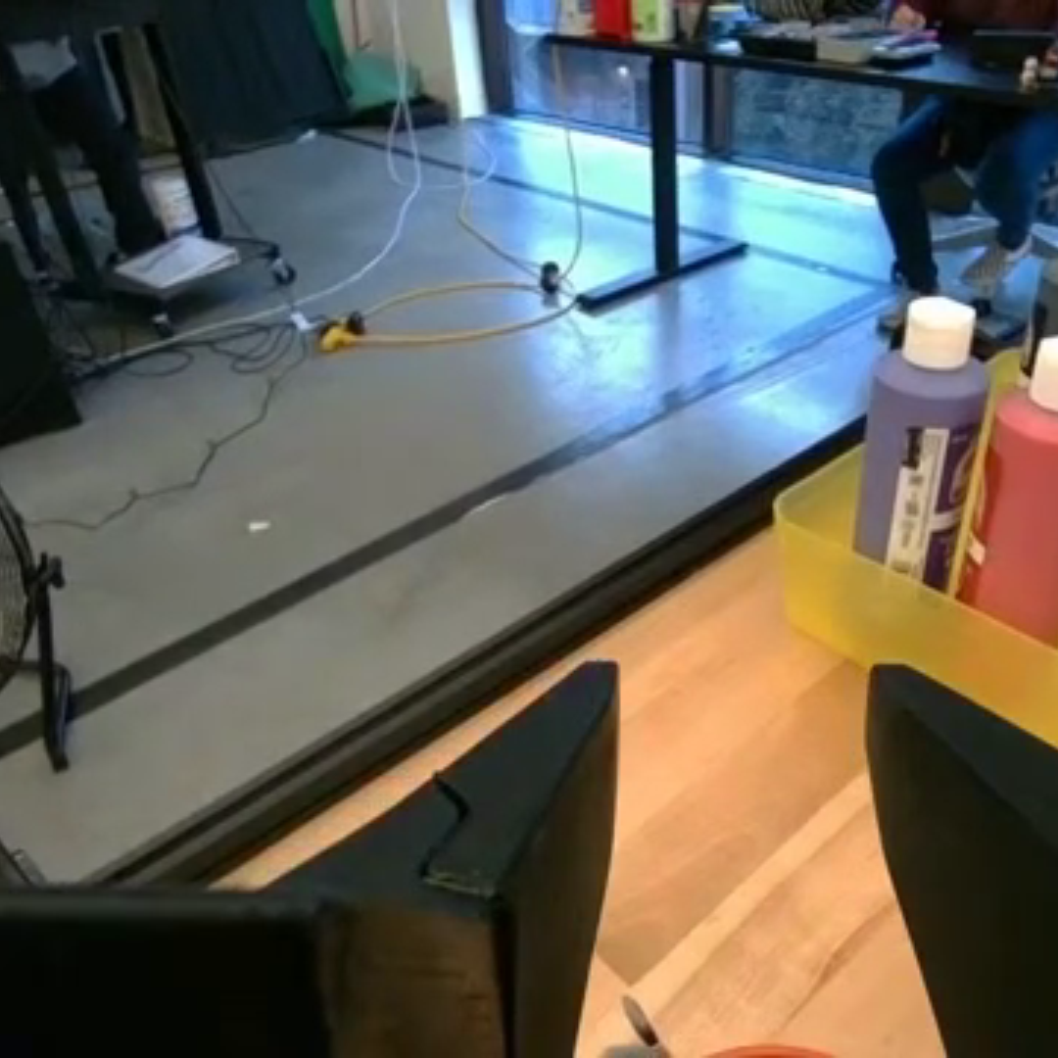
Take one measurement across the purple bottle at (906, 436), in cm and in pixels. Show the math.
True size ≈ 4.5 cm
Edges: (867, 428), (973, 450)
Size in the image = √((973 - 867)² + (450 - 428)²) = 108 px
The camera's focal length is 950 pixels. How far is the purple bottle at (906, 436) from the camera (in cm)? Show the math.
Depth = focal length · true size / size in the image = 950 · 4.5 / 108 = 39.6 cm
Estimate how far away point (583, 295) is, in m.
3.06
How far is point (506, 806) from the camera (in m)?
0.07
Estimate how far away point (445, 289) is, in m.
3.15
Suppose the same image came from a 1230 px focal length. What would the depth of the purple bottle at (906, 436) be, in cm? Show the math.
Depth = focal length · true size / size in the image = 1230 · 4.5 / 108 = 51.2 cm
